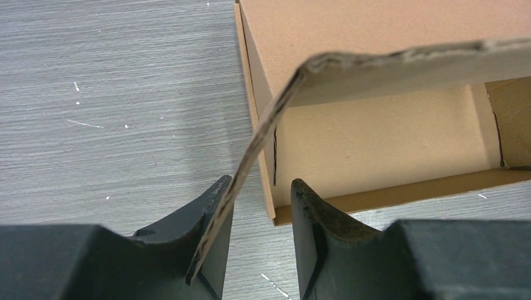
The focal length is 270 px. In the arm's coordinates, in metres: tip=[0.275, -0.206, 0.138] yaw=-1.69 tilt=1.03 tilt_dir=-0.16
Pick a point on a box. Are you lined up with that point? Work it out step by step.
Box: pixel (404, 125)
Where the gripper would land, going straight down: (254, 188)
Gap right in the image ≈ 0.155 m
Gap up in the image ≈ 0.065 m
Image right, in the arm's axes = (cos(yaw), sin(yaw)) = (cos(-1.69), sin(-1.69)) = (-0.119, -0.993)
Image up, in the arm's axes = (-sin(yaw), cos(yaw)) = (0.993, -0.119)
Move = gap right · image right + gap up · image up = 0.155 · (-0.119, -0.993) + 0.065 · (0.993, -0.119) = (0.046, -0.162) m
New position = tip + move = (0.275, -0.206) + (0.046, -0.162) = (0.321, -0.368) m
Length of the move = √(0.046² + (-0.162)²) = 0.168 m
Lined up (within 0.02 m)? 0.168 ≥ 0.02, so no
